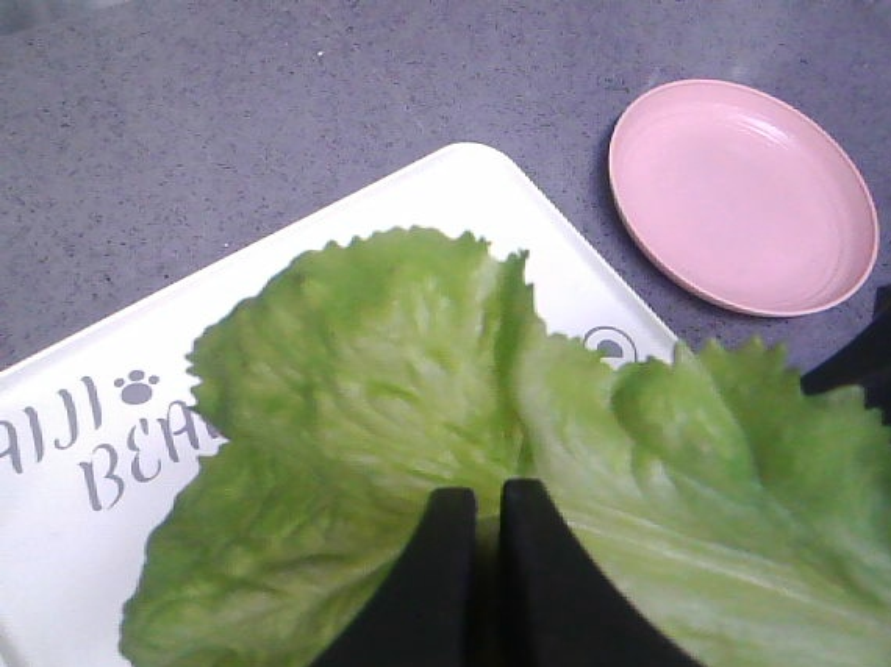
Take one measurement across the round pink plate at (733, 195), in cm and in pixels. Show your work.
Real span ~ 19.5 cm
Edge pixels: (613, 135), (873, 265)
Span in pixels = sqrt((873 - 613)**2 + (265 - 135)**2) = 291 px
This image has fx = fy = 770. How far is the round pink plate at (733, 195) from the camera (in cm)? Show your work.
Distance = focal length * real span / span in pixels = 770 * 19.5 / 291 = 51.6 cm
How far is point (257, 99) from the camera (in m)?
0.51
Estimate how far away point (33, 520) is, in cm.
36.7
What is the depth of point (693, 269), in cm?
51.1
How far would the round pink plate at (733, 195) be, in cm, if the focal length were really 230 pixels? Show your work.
Distance = focal length * real span / span in pixels = 230 * 19.5 / 291 = 15.4 cm
